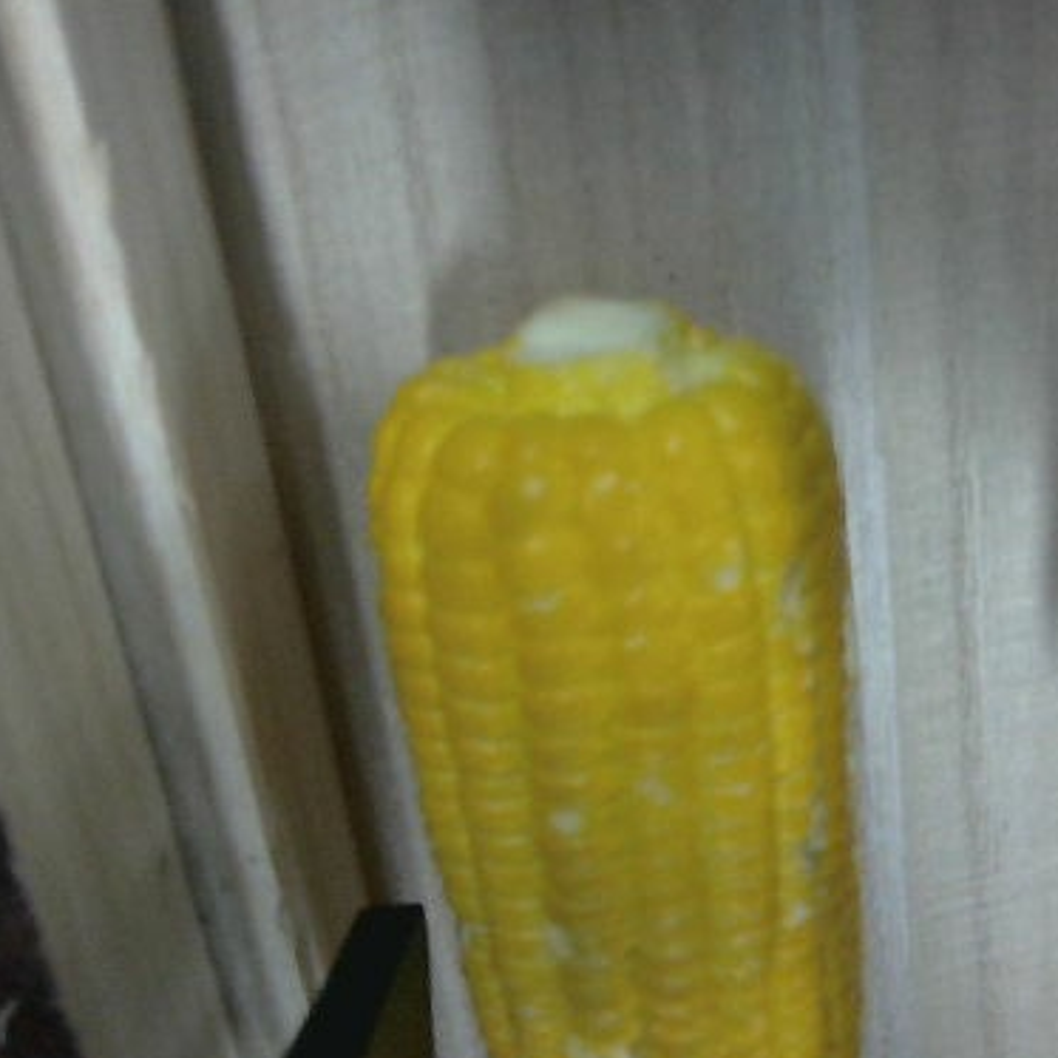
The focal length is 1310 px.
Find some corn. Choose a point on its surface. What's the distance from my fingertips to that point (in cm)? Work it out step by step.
Where the fingertips would meet: pixel (779, 942), depth: about 16.0 cm
Corn: pixel (628, 753), depth: about 12.9 cm
Ahead = object depth - fingertip depth = 12.9 - 16.0 = -3.1 cm
Right of the fingertips: about -1.7 cm
Down from the fingertips: about -3.0 cm
Distance = sqrt(ahead^2 + right^2 + down^2) = sqrt((-3.1)^2 + (-1.7)^2 + (-3.0)^2) = 4.6 cm
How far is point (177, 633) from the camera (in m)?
0.133
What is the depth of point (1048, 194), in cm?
16.9
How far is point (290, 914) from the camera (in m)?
0.149
